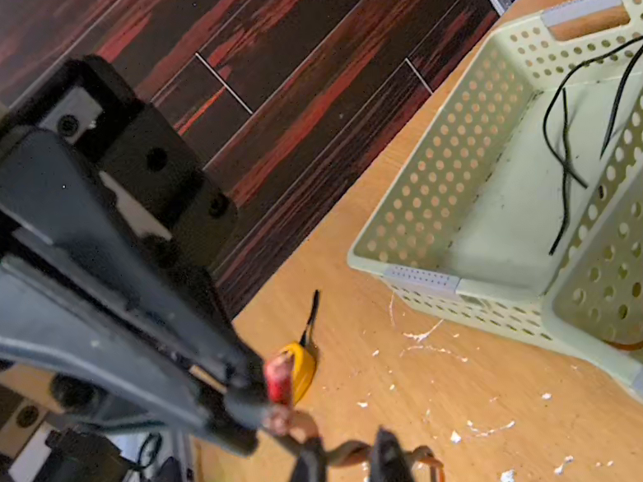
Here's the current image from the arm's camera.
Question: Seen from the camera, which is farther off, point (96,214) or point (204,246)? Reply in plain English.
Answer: Between point (96,214) and point (204,246), the object deeper in the scene is point (204,246).

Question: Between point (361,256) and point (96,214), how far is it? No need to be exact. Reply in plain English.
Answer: Going straight from point (96,214) to point (361,256) covers 37 centimeters.

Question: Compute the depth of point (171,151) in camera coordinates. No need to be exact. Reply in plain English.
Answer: The range from the camera to point (171,151) is 17 centimeters.

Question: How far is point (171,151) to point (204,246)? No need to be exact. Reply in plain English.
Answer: The estimated distance from point (204,246) to point (171,151) is 3 centimeters.

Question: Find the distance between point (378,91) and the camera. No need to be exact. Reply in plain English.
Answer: Point (378,91) lies at roughly 83 centimeters from the camera.

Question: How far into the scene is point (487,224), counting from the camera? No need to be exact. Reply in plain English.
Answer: From where the picture was taken, point (487,224) is about 50 centimeters away.

